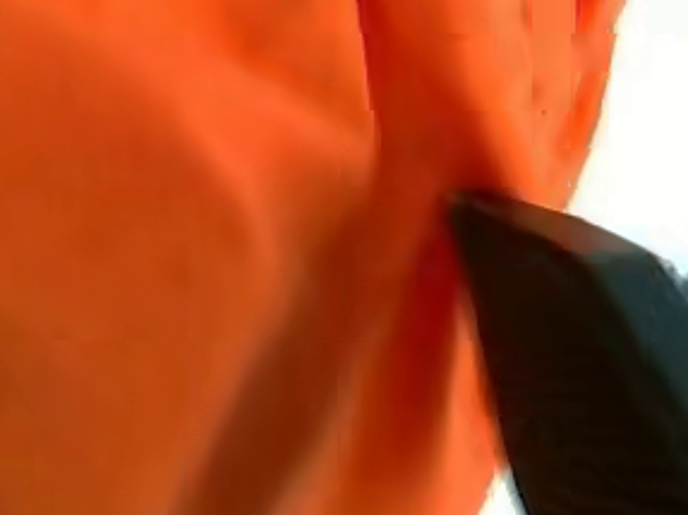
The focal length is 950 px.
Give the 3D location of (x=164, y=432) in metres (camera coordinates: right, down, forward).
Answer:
(-0.014, 0.014, 0.075)

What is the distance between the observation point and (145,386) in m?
0.073

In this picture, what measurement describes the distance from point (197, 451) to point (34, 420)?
0.63 inches

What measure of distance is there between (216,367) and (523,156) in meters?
0.044

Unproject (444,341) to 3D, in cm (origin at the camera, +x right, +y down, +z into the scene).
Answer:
(1.0, 0.9, 10.4)

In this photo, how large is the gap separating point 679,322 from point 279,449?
0.036 metres

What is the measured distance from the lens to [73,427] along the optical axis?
70 mm

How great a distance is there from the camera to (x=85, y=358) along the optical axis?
0.226 ft

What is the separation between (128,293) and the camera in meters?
0.070

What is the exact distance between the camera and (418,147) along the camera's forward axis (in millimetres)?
97

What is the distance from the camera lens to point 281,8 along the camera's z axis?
83mm

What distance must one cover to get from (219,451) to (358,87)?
3.5 cm

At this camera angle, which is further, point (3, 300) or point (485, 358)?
point (485, 358)

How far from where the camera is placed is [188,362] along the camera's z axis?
75mm

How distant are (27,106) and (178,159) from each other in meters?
0.012

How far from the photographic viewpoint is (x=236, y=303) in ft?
0.253

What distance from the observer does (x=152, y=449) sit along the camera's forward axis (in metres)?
0.075

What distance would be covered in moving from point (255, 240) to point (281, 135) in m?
0.010

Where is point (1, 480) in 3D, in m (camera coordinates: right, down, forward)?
(-0.025, 0.016, 0.068)
